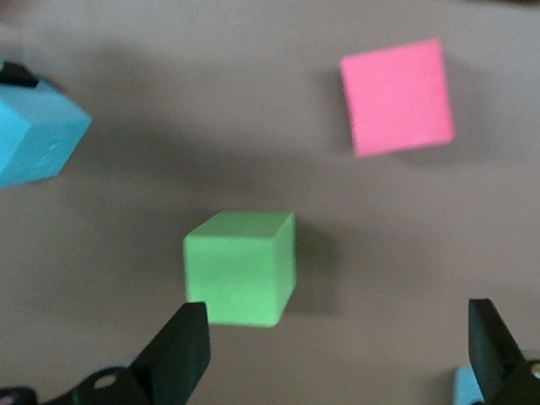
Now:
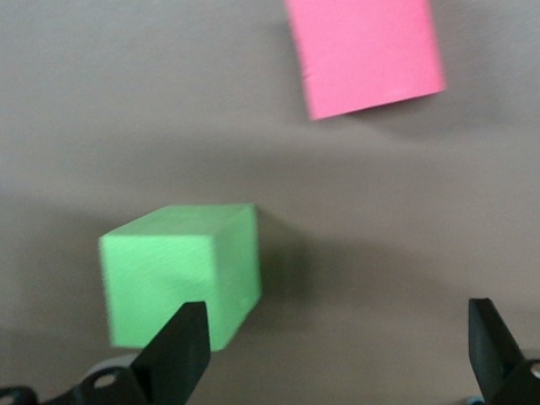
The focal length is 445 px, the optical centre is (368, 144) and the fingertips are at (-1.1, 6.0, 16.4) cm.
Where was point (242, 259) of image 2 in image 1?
[287, 255]
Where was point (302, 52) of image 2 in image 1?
[351, 106]
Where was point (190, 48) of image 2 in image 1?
[251, 87]
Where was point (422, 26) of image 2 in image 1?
[440, 93]
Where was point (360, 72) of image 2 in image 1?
[394, 124]
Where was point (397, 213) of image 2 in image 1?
[411, 222]
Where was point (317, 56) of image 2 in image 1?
[362, 110]
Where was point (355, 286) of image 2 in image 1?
[376, 277]
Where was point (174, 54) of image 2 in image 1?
[237, 91]
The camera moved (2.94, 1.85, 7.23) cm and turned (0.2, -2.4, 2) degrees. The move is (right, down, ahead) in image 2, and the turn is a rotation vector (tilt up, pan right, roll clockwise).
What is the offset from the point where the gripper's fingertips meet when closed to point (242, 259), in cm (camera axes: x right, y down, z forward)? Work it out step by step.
Match in image 1: (287, 255)
Lens distortion: small
Corrected for the turn = (287, 255) rotated by (-0.2, 2.4, -2) degrees = (310, 258)
Shift in x = 310 - 242 = 68 px
Pixels from centre = 310 - 368 = -58 px
Depth = (focal length · move right - pixels from centre · move ahead) / shift = (445 · 2.94 - (-58) · 7.23) / 68 = (1308.3 - (-419.34)) / 68 = 1727.64 / 68 = 25.4 cm
Right of the camera = (x - centre x) · depth / focal length = (242 - 368) · 25.4 / 445 = -7.2 cm
Down from the camera = (y - centre y) · depth / focal length = (259 - 144) · 25.4 / 445 = 6.6 cm
From the fingertips = (right, down, depth) - fingertips = (-7.2, 6.6, 25.4) - (-1.1, 6.0, 16.4) = (-6.1, 0.6, 9.0) cm
Would closing now pinch that exact spot? no
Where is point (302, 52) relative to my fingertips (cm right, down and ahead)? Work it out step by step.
Match in image 1: (351, 106)
Lens distortion: small
Corrected for the turn = (351, 106) rotated by (-0.2, 2.4, -2) degrees = (368, 108)
Shift in x = 368 - 302 = 66 px
Pixels from centre = 368 - 368 = 0 px
Depth = (focal length · move right - pixels from centre · move ahead) / shift = (445 · 2.94 - 0 · 7.23) / 66 = (1308.3 - 0) / 66 = 1308.3 / 66 = 19.8 cm
Right of the camera = (x - centre x) · depth / focal length = (302 - 368) · 19.8 / 445 = -2.9 cm
Down from the camera = (y - centre y) · depth / focal length = (52 - 144) · 19.8 / 445 = -4.1 cm
From the fingertips = (right, down, depth) - fingertips = (-2.9, -4.1, 19.8) - (-1.1, 6.0, 16.4) = (-1.8, -10.1, 3.4) cm
Would closing now pinch that exact spot? no
